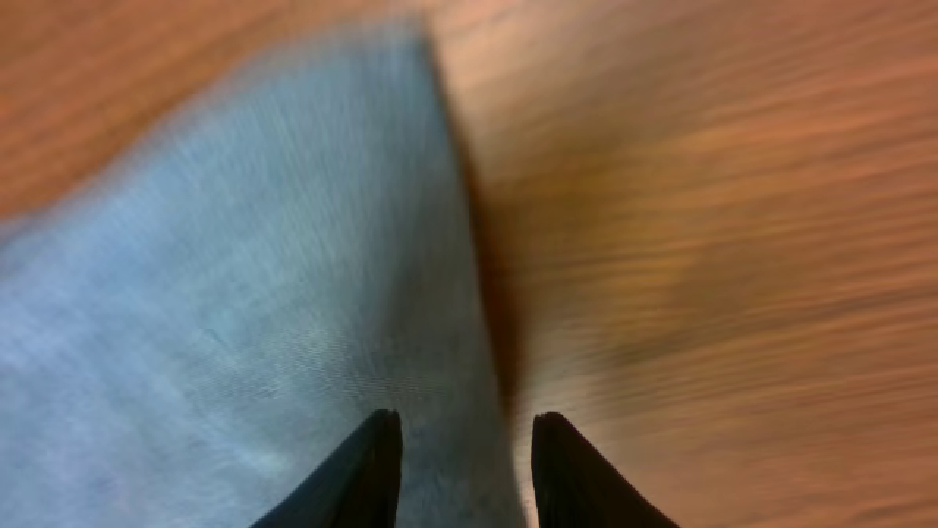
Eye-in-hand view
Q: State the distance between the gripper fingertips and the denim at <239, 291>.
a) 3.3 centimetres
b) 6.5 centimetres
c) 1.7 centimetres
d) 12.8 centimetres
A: d
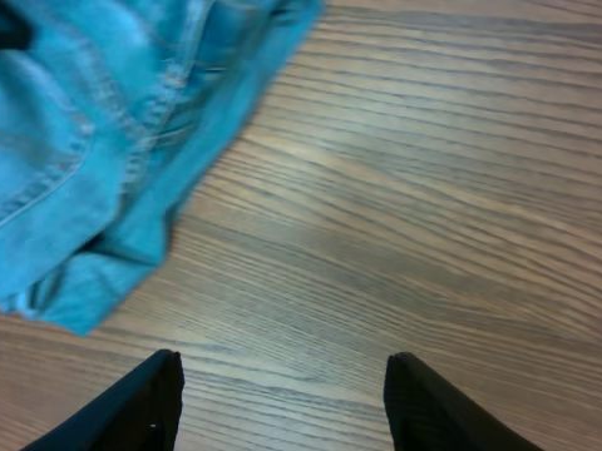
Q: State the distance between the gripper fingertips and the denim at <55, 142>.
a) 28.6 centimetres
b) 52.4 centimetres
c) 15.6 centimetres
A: a
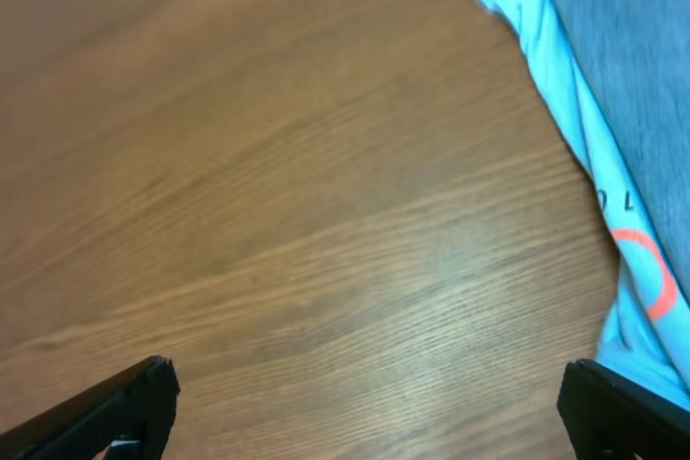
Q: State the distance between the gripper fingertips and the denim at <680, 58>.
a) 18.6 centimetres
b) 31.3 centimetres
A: b
